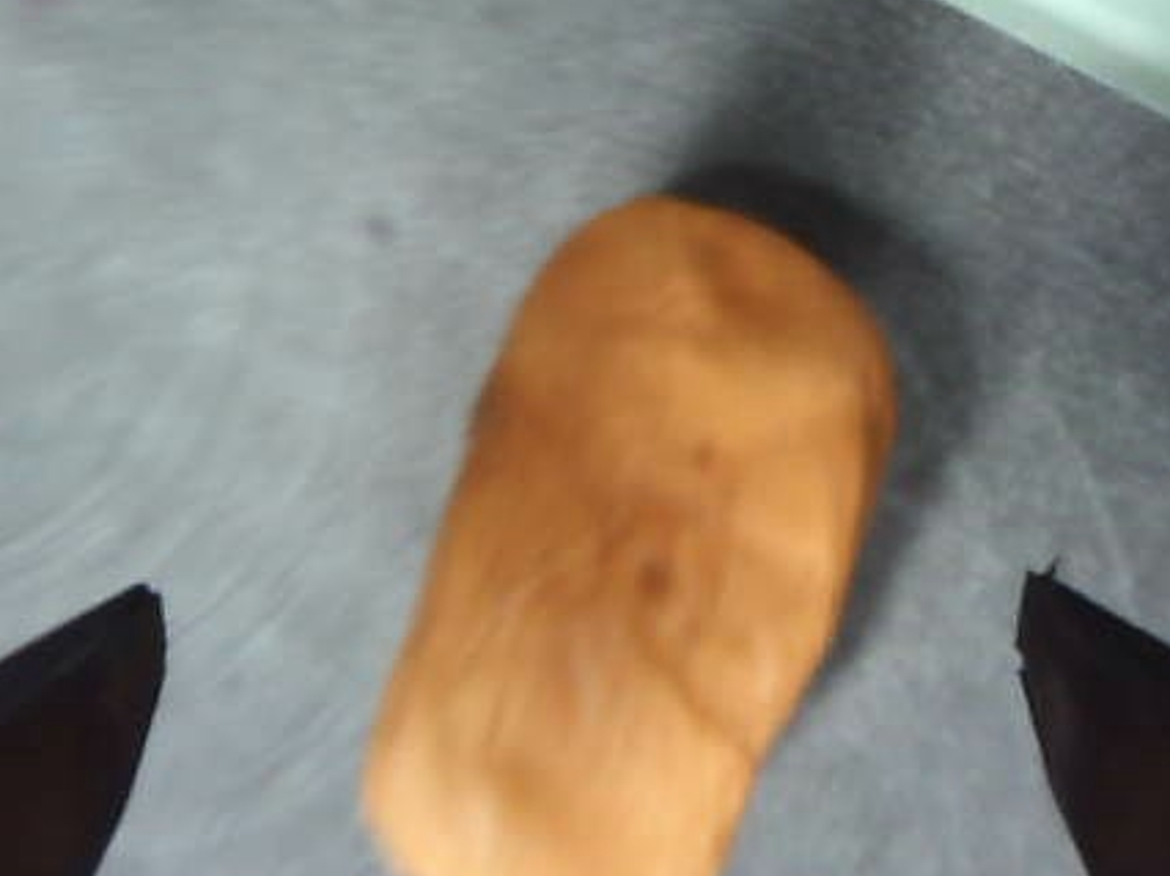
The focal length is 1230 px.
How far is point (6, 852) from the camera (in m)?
0.10
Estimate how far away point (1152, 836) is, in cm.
9.8
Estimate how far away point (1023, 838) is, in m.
0.18
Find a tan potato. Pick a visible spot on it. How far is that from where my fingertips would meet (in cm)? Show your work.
Where the fingertips would meet: at (600, 623), depth ~ 12.3 cm
Tan potato: at (663, 501), depth ~ 13.5 cm
Forward = object depth - fingertip depth = 13.5 - 12.3 = 1.2 cm
Right of the fingertips ~ 0.7 cm
Down from the fingertips ~ -1.0 cm
Distance = sqrt(forward**2 + right**2 + down**2) = sqrt(1.2**2 + 0.7**2 + (-1.0)**2) = 1.7 cm
